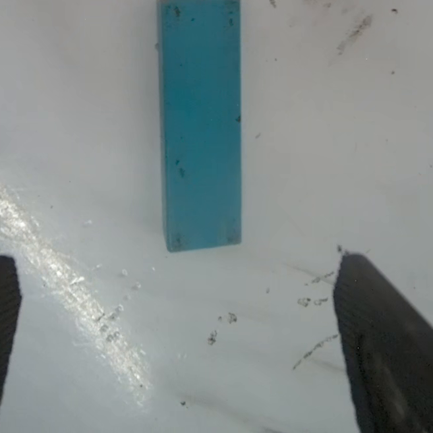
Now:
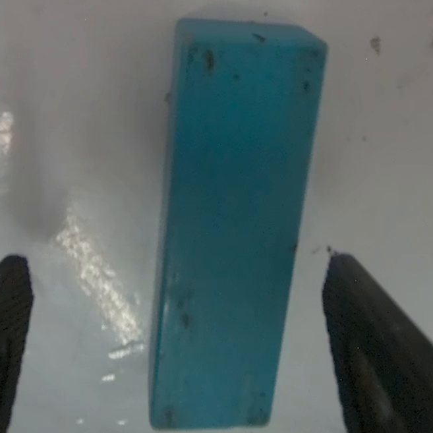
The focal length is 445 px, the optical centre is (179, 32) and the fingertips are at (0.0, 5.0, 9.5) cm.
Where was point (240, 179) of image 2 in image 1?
[201, 79]
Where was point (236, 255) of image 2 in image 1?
[204, 126]
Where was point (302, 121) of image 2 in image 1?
[231, 41]
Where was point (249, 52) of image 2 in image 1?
[198, 5]
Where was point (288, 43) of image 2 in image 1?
out of view
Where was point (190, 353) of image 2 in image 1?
[186, 195]
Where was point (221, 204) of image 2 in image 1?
[192, 95]
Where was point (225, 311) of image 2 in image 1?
[203, 166]
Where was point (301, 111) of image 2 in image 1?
[230, 36]
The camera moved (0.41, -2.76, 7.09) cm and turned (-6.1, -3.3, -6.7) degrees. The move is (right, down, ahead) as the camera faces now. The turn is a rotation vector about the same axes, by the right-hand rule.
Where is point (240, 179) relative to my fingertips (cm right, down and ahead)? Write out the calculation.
Match in image 1: (201, 79)
Lens distortion: small
Without the rotation = (201, 79) rotated by (6.1, 3.3, 6.7) degrees = (224, 35)
Parallax in y = 35 - 179 = -144 px
Pixels from centre = 35 - 32 = 3 px
Depth = (focal length · move down - pixels from centre · move ahead) / parallax = (445 · (-2.76) - 3 · 7.09) / (-144) = (-1228.2 - 21.27) / (-144) = -1249.47 / (-144) = 8.7 cm
Right of the camera ≈ 1.2 cm
Down from the camera ≈ 2.7 cm
Offset = (right, down, depth) - fingertips = (1.2, 2.7, 8.7) - (0.0, 5.0, 9.5) = (1.2, -2.3, -0.8) cm
Between the fingers? no
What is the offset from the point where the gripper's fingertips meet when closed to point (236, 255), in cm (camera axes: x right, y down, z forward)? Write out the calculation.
Match in image 1: (204, 126)
Lens distortion: small
Without the rotation = (204, 126) rotated by (6.1, 3.3, 6.7) degrees = (221, 82)
Parallax in y = 82 - 255 = -173 px
Pixels from centre = 82 - 32 = 50 px
Depth = (focal length · move down - pixels from centre · move ahead) / parallax = (445 · (-2.76) - 50 · 7.09) / (-173) = (-1228.2 - 354.5) / (-173) = -1582.7 / (-173) = 9.1 cm
Right of the camera ≈ 1.2 cm
Down from the camera ≈ 4.3 cm
Offset = (right, down, depth) - fingertips = (1.2, 4.3, 9.1) - (0.0, 5.0, 9.5) = (1.2, -0.7, -0.4) cm
Between the fingers? yes
